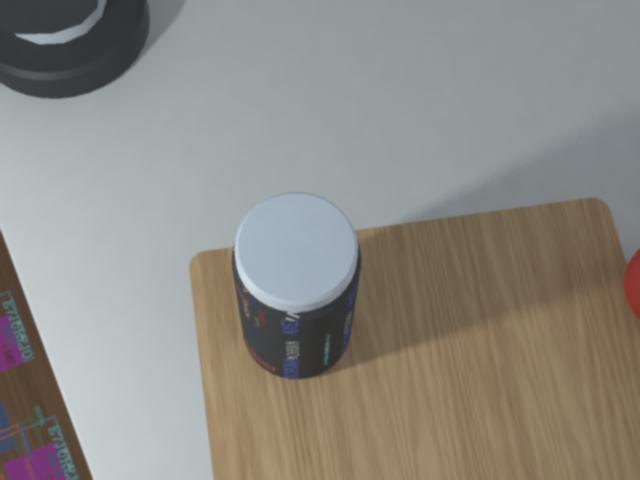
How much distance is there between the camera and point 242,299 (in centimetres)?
58.7

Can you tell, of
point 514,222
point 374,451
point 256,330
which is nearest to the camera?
point 256,330

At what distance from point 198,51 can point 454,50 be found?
0.20 metres

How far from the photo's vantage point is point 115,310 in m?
0.71

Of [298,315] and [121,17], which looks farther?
[121,17]

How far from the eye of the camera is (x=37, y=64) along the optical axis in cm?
75.0

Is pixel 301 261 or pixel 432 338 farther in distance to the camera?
pixel 432 338

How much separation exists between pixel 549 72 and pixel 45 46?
0.39 metres

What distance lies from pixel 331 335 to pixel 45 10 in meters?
0.30

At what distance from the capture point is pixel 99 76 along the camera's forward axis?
76.5 centimetres

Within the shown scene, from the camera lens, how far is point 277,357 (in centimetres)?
64.5

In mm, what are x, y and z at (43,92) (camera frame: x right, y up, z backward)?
(-212, 113, -766)

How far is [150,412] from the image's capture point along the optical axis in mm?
683

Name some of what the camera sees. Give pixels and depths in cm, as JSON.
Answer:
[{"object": "jar", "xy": [296, 283], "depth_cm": 55.9}]

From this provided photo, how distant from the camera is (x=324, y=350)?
25.19 inches

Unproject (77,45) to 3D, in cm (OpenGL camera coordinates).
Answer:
(-18.4, 14.7, -75.7)

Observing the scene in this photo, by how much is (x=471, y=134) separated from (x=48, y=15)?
1.066ft

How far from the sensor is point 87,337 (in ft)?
2.31
